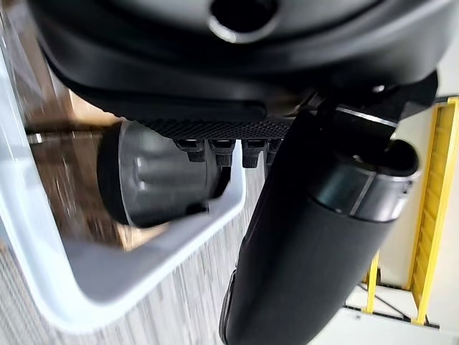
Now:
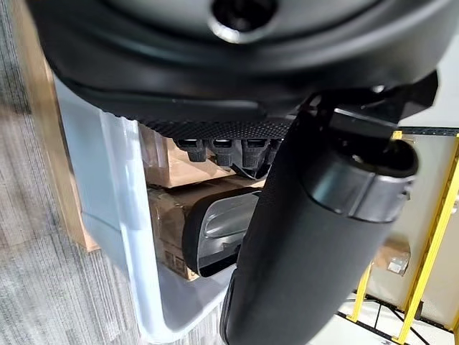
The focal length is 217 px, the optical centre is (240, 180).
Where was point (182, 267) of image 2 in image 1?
[112, 233]
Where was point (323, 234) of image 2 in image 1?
on the gripper
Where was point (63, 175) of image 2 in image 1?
out of view
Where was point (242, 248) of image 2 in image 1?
on the gripper
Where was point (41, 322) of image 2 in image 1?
out of view
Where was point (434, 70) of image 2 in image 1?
on the gripper
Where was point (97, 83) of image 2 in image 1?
on the gripper
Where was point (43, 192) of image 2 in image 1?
out of view
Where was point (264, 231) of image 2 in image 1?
on the gripper
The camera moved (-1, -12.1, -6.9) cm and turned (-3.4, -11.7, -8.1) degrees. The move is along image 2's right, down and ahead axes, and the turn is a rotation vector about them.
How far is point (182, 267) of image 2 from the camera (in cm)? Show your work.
Same point in image 1: (112, 233)
Lens distortion: small
With the camera's turn undone = (112, 233) rotated by (3.4, 11.7, 8.1) degrees = (162, 202)
Parallax in y = 202 - 267 = -65 px
Pixels from centre = 202 - 180 = 22 px
Depth = (focal length * move down - pixels from centre * move ahead) / parallax = (217 * (-12.1) - 22 * (-6.9)) / (-65) = (-2625.7 - (-151.8)) / (-65) = -2473.9 / (-65) = 38.1 cm
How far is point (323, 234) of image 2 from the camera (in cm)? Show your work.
Same point in image 1: it moves with the camera, so can't triangulate
Depth ≈ 5.3 cm
